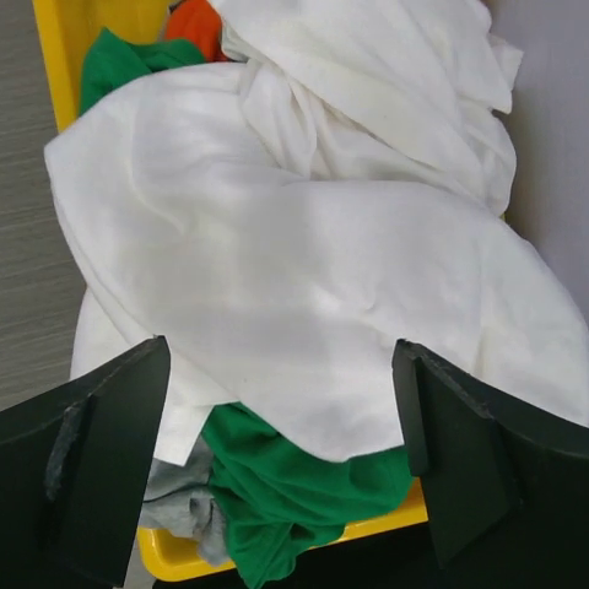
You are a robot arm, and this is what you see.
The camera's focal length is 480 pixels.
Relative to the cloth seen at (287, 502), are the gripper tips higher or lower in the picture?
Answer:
Higher.
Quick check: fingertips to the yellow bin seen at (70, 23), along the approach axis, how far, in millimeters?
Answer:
200 mm.
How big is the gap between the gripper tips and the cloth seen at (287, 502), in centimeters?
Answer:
13.6 cm.
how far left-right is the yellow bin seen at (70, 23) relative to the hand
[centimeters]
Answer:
12.0 cm to the left.
